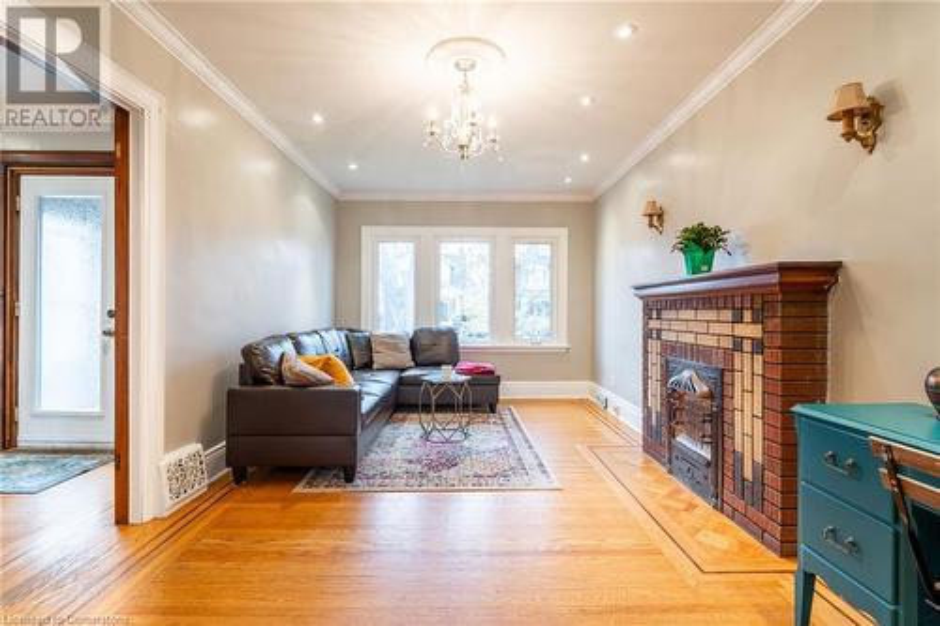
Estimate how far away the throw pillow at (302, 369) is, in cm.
328.9
